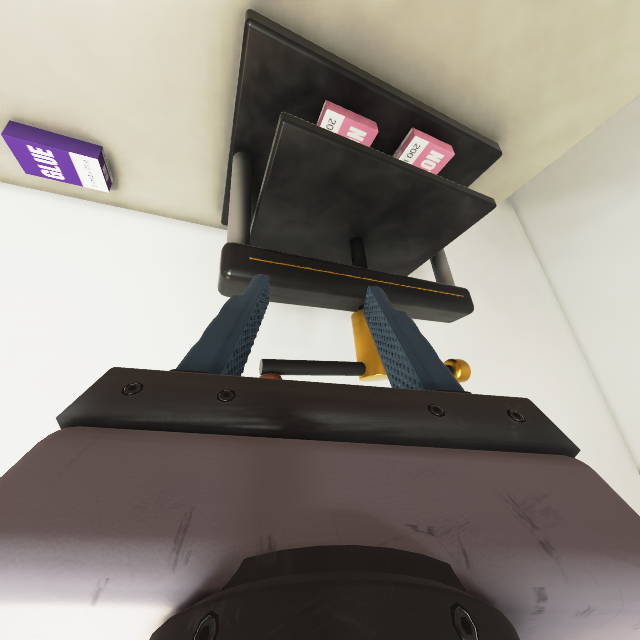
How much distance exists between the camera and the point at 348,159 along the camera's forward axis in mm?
293

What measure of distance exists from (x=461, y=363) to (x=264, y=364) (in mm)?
288

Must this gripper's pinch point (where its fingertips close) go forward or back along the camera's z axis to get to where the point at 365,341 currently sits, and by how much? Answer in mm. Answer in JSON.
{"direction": "forward", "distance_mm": 129}

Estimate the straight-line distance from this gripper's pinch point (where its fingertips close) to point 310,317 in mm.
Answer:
359

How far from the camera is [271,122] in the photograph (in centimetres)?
34.7

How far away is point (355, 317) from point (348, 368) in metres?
0.075

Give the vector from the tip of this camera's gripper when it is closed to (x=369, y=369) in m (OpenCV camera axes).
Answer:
(0.062, 0.081, 0.115)

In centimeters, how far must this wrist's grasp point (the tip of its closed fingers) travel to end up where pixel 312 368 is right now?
11.8

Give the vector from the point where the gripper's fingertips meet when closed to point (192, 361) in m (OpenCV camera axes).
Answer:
(-0.046, 0.035, -0.109)

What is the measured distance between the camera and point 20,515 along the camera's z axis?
4.2cm

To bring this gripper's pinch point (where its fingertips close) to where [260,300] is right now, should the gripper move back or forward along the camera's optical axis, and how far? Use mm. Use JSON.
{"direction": "back", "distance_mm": 43}

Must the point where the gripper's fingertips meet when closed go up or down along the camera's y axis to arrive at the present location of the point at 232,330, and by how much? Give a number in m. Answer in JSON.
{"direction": "down", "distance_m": 0.025}

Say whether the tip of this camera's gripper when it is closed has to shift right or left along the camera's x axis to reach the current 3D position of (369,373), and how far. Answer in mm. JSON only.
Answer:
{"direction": "right", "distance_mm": 62}

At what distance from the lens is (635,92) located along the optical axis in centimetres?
37.4

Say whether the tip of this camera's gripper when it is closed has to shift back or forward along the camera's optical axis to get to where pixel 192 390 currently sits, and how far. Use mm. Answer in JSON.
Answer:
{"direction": "back", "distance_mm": 136}

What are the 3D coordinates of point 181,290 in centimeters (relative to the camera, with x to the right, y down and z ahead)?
(-25.1, -5.4, 47.8)

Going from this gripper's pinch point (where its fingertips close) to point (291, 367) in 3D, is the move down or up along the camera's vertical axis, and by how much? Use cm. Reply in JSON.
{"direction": "down", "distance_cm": 7.2}

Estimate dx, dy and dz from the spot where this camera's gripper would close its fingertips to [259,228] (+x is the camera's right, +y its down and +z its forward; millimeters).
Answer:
(-86, -112, 173)

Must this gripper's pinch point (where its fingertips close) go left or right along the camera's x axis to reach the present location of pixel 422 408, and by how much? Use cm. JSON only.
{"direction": "right", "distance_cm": 3.1}
